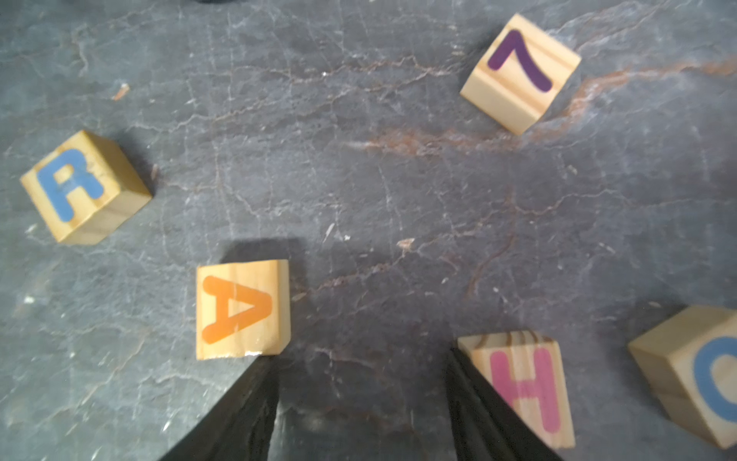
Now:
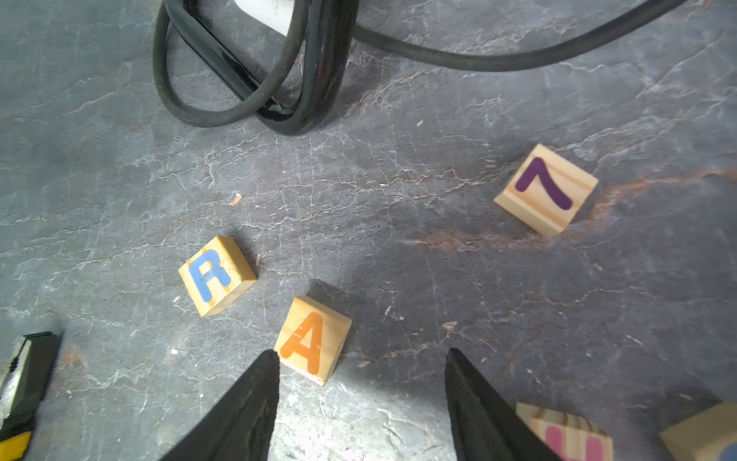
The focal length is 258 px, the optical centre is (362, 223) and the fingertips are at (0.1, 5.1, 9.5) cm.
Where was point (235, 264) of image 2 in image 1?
[110, 169]
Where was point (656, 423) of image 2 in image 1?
[625, 334]
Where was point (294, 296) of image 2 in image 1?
[205, 216]
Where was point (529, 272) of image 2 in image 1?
[498, 178]
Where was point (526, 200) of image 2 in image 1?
[500, 80]
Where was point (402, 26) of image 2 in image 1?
out of view
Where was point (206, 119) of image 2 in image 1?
out of view
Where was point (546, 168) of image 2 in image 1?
[524, 42]
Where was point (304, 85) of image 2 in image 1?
out of view
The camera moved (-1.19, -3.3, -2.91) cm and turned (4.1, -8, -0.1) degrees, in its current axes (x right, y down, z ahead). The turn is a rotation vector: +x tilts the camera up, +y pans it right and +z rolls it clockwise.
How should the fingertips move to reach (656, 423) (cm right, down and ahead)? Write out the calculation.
In image 1: (625, 334)
Lens distortion: small
Without the rotation = (625, 334) rotated by (-4.1, 8, 0.1) degrees = (725, 380)
Parallax in x = 725 - 656 = 69 px
Pixels from centre = 725 - 362 = 363 px
Depth = (focal length × move right - pixels from centre × move ahead) / parallax = (258 × (-1.19) - 363 × (-2.91)) / 69 = (-307.02 - (-1056.33)) / 69 = 749.31 / 69 = 10.9 cm
Right of the camera ≈ 12.5 cm
Down from the camera ≈ 7.9 cm
Offset = (right, down, depth) - fingertips = (12.5, 7.9, 10.9) - (0.1, 5.1, 9.5) = (12.4, 2.8, 1.4) cm
Would the fingertips close on that exact spot? no
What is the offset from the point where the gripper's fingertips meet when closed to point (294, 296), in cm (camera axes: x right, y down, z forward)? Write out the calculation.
In image 1: (205, 216)
Lens distortion: small, but non-square pixels can throw off triangulation
Estimated depth ≈ 14.7 cm
Right of the camera ≈ -3.9 cm
Down from the camera ≈ 3.8 cm
Offset = (right, down, depth) - fingertips = (-3.9, 3.8, 14.7) - (0.1, 5.1, 9.5) = (-4.0, -1.3, 5.2) cm
Would the fingertips close on that exact spot? no
